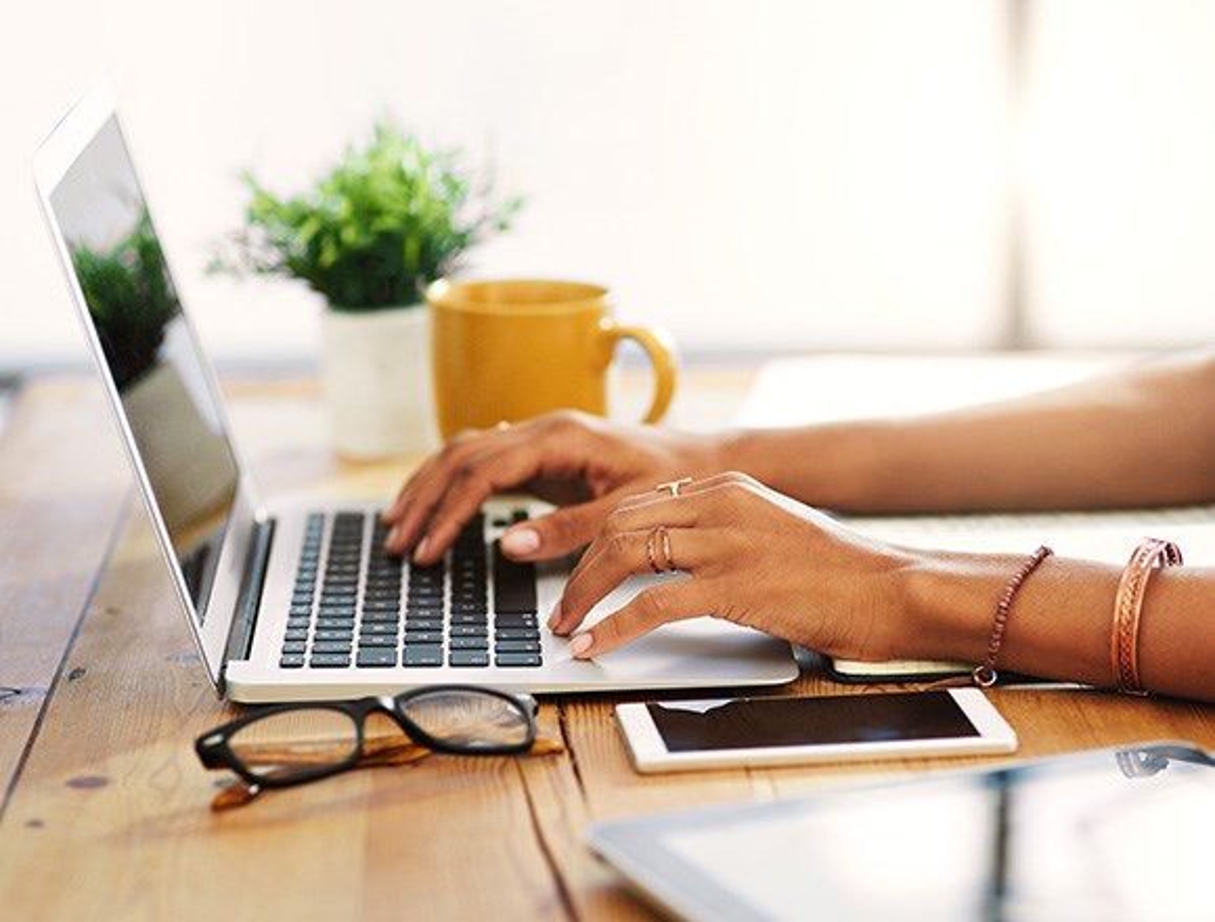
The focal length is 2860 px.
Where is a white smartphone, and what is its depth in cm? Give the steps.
Location: (813, 730)
Opposite edges: (625, 734), (1006, 721)
Size in pixels = √((1006 − 625)² + (734 − 721)²) = 381 px
Real size ≈ 13.8 cm
Depth = focal length × real size / size in pixels = 2860 × 13.8 / 381 = 103.6 cm
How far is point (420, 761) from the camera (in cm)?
103.1
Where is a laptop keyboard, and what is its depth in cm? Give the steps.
Location: (407, 602)
Opposite edges: (294, 594), (537, 612)
Size in pixels = √((537 − 294)² + (612 − 594)²) = 244 px
Real size ≈ 9.9 cm
Depth = focal length × real size / size in pixels = 2860 × 9.9 / 244 = 116.0 cm
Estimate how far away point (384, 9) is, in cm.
184.2
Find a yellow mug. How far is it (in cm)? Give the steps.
Location: (531, 350)
Opposite edges: (432, 348), (673, 355)
Size in pixels = √((673 − 432)² + (355 − 348)²) = 241 px
Real size ≈ 11.6 cm
Depth = focal length × real size / size in pixels = 2860 × 11.6 / 241 = 137.7 cm
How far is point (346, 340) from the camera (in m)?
1.44
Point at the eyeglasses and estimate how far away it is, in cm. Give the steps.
Location: (367, 736)
Opposite edges: (200, 757), (535, 715)
Size in pixels = √((535 − 200)² + (757 − 715)²) = 338 px
Real size ≈ 12.0 cm
Depth = focal length × real size / size in pixels = 2860 × 12.0 / 338 = 101.5 cm
